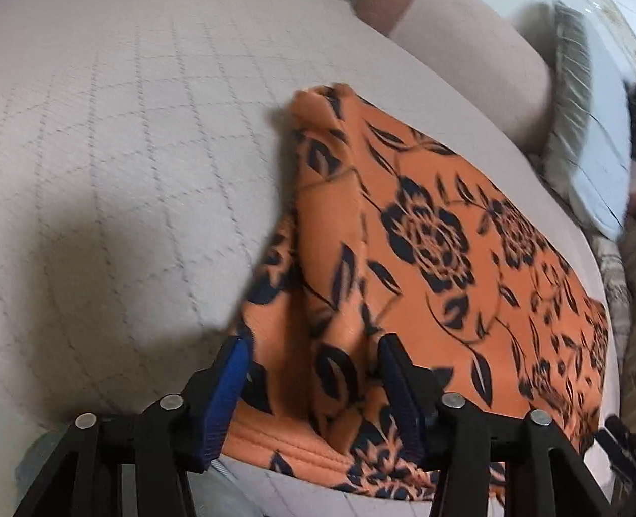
Of the surface at [299, 342] and the surface at [111, 446], the camera is closer to the surface at [111, 446].
Of the surface at [296, 323] and the surface at [208, 441], the camera is closer to the surface at [208, 441].
Of the surface at [297, 372] and the surface at [518, 34], the camera is closer to the surface at [297, 372].
